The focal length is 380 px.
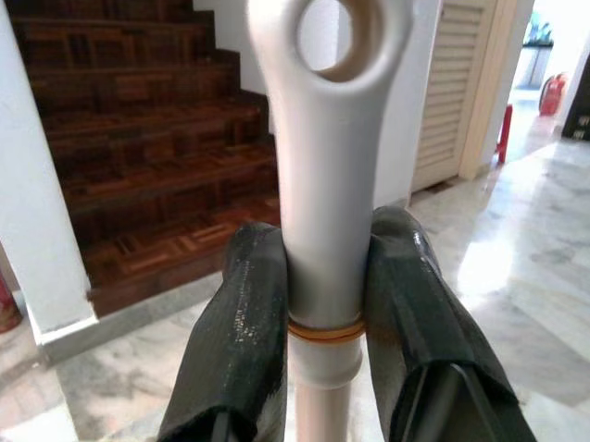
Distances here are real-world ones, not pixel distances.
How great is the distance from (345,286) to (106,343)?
119.7 centimetres

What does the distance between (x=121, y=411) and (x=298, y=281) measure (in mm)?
1010

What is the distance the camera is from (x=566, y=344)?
1.092 meters

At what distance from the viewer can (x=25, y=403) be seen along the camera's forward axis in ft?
3.014

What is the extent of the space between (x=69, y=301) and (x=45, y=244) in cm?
17.7

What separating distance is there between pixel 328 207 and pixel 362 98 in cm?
2.2

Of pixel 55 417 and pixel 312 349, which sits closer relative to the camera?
pixel 312 349

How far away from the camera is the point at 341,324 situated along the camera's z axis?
8.9 cm

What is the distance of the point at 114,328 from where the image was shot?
1093 mm

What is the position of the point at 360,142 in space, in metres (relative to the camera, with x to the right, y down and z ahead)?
(0.013, -0.015, 0.073)

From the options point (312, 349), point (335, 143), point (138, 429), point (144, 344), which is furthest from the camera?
point (144, 344)

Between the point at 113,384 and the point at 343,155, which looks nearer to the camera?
the point at 343,155

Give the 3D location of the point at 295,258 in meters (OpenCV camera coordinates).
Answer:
(0.000, 0.008, 0.082)

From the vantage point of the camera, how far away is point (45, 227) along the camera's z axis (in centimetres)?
89.9

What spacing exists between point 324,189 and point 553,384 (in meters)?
1.187

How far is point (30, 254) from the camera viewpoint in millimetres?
900

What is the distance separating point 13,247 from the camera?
87.7 centimetres

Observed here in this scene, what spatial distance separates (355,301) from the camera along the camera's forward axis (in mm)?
87

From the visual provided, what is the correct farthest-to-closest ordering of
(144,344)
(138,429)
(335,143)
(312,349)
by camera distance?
(144,344)
(138,429)
(312,349)
(335,143)

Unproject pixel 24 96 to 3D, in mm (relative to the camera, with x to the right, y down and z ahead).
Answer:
(-572, -264, 804)

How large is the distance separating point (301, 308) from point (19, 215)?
998 mm

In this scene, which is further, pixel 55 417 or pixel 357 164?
pixel 55 417

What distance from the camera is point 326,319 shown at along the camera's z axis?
0.087 meters
